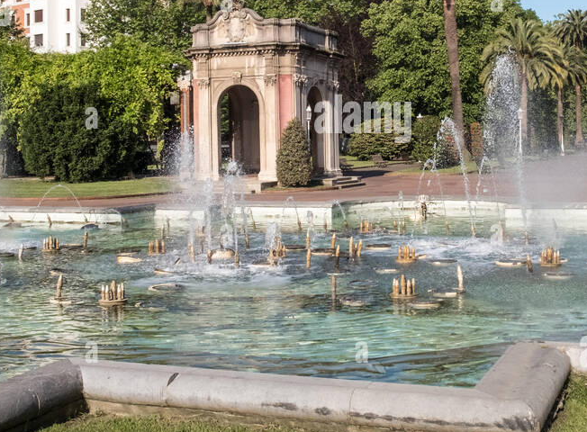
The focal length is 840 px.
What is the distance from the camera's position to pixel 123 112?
45.8 m

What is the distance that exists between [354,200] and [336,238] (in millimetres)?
9124

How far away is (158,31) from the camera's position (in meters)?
66.7

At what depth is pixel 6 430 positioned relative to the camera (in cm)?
639

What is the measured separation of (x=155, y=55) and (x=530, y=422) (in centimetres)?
4509

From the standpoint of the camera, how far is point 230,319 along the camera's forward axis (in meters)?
12.0

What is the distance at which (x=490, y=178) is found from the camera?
41.8 metres

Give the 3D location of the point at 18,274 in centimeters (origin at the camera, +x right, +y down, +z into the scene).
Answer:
(-525, 111, 1674)

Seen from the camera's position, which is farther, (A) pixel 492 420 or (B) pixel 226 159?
(B) pixel 226 159

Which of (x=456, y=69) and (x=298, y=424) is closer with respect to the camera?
(x=298, y=424)

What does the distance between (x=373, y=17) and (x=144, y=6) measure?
19370 millimetres

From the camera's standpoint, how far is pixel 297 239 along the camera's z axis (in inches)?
836

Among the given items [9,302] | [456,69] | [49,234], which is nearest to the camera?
[9,302]

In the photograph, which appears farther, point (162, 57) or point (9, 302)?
point (162, 57)

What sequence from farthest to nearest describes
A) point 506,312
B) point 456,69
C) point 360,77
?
1. point 360,77
2. point 456,69
3. point 506,312

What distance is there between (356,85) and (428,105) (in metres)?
8.69

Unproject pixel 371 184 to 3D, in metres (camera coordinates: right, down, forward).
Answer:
(3.59, -1.43, 38.48)

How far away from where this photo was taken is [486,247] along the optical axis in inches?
727

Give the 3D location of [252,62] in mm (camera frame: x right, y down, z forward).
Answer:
(-1808, -6825, 37223)

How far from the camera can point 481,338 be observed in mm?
10114

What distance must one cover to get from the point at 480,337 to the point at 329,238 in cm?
1121

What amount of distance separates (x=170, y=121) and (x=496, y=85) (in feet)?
76.6

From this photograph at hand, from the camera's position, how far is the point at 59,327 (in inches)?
467
